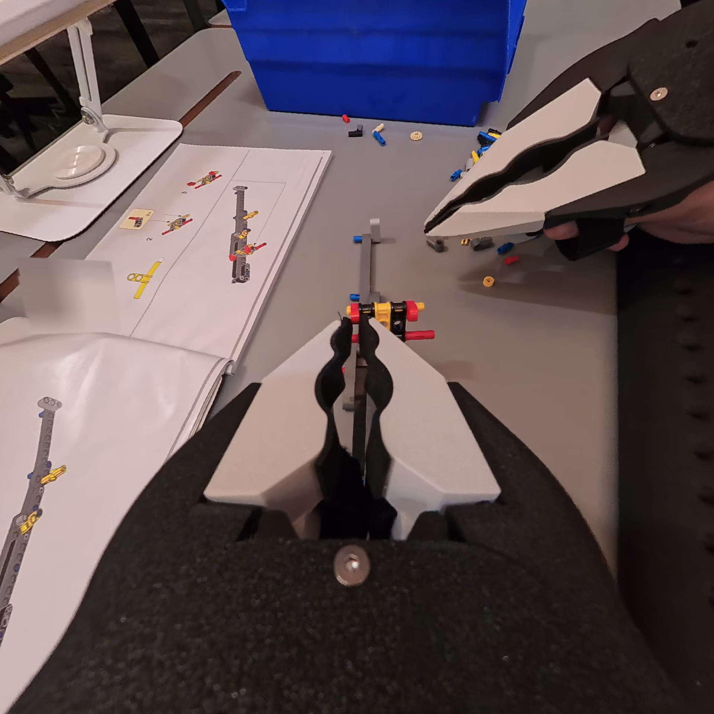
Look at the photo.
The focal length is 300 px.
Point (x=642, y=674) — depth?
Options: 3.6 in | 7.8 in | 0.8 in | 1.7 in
1.7 in
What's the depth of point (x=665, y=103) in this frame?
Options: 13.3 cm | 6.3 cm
13.3 cm
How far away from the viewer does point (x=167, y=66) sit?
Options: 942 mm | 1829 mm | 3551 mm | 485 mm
485 mm
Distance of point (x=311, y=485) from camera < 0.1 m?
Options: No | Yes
Yes
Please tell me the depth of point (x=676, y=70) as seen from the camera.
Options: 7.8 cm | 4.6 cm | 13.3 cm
13.3 cm
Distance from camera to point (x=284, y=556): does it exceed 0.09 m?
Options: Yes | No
No
